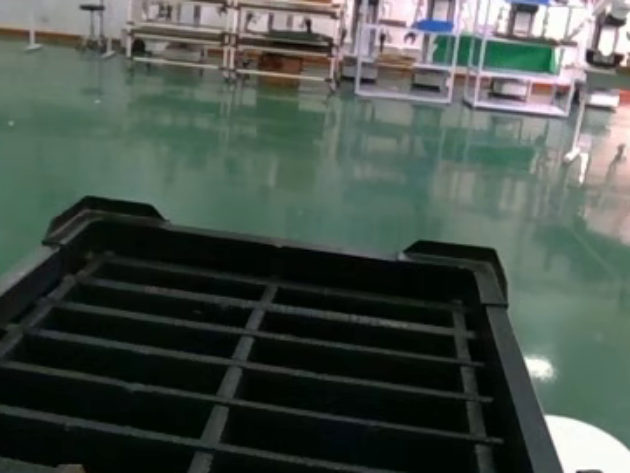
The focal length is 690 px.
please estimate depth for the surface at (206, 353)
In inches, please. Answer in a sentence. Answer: From the lens, the surface at (206, 353) is about 17.7 in away.
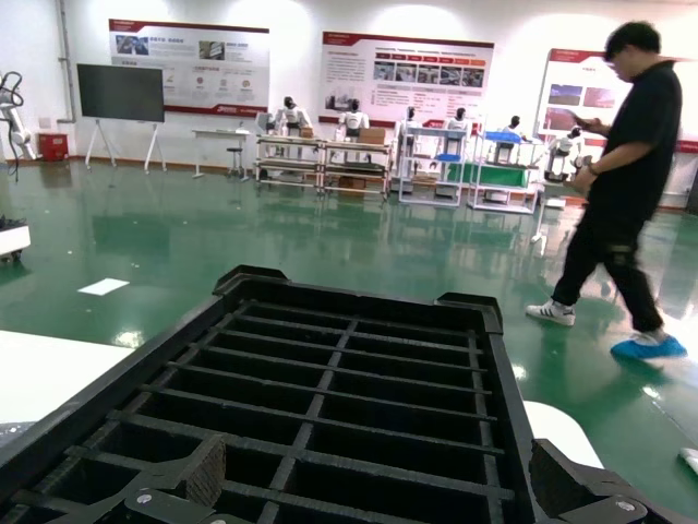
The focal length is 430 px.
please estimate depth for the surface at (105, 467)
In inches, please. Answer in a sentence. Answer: From the lens, the surface at (105, 467) is about 11.4 in away.
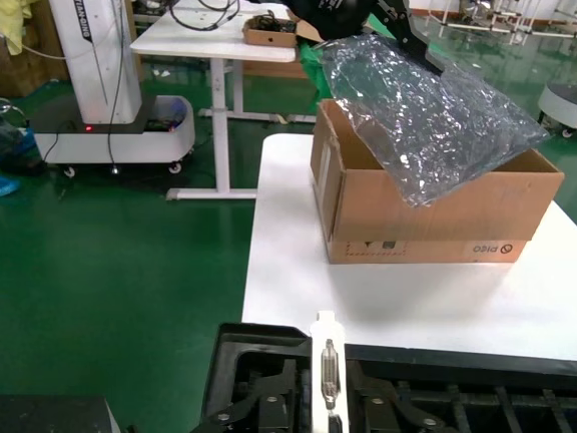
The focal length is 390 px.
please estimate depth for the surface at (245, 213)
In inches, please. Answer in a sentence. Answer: From the lens, the surface at (245, 213) is about 73.5 in away.
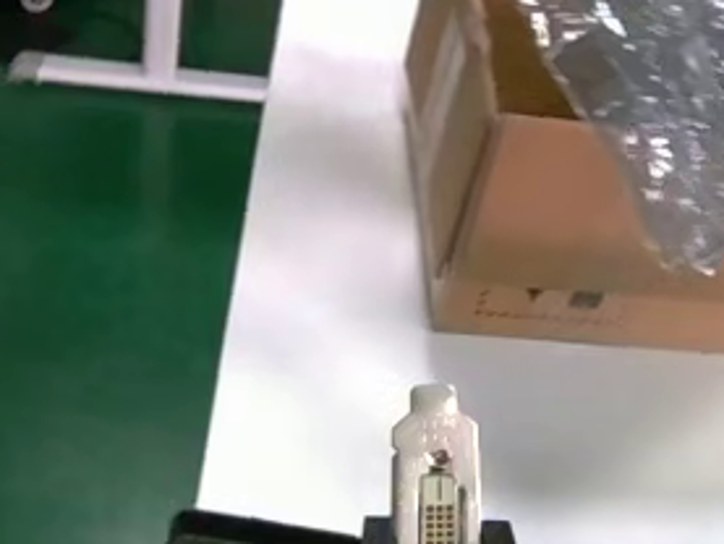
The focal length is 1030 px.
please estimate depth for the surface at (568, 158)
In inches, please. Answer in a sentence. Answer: From the lens, the surface at (568, 158) is about 21.0 in away.
